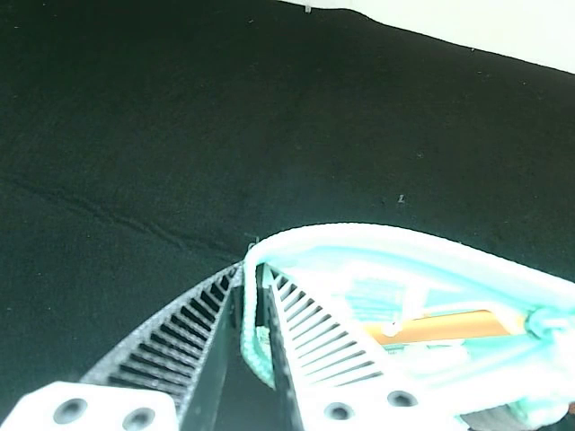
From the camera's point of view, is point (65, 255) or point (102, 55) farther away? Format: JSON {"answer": "point (102, 55)"}
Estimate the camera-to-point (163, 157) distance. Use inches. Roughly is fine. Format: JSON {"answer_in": 13}
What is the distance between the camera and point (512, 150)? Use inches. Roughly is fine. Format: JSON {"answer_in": 13}
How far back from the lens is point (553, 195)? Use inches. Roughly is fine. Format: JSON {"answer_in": 12}
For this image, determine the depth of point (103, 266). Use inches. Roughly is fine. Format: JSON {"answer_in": 12}
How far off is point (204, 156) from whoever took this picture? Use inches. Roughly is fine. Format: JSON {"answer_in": 13}
